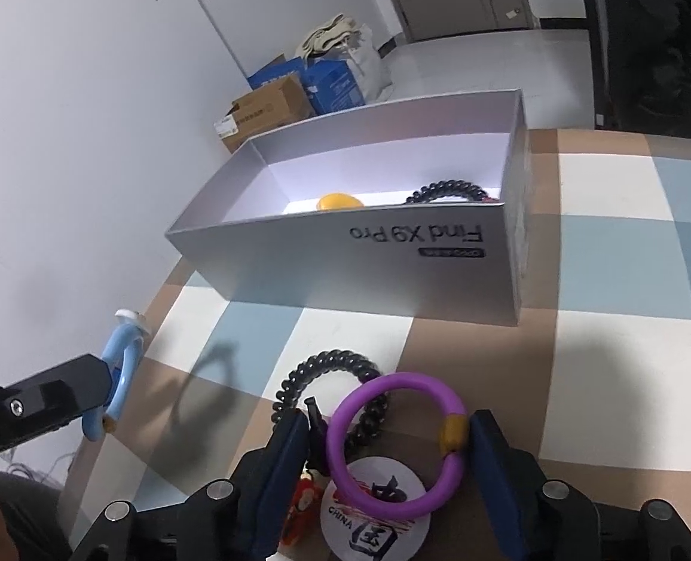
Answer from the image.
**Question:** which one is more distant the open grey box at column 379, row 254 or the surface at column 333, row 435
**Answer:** The open grey box at column 379, row 254

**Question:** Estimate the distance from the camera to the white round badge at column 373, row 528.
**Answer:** 10.1cm

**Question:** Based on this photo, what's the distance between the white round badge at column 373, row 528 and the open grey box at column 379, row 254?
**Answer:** 9.7cm

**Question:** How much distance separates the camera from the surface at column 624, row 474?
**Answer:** 8.1cm

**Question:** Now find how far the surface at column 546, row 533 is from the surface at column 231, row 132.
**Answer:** 119.0cm

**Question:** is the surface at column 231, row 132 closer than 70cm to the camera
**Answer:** Nope

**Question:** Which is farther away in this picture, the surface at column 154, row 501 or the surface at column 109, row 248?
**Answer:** The surface at column 109, row 248

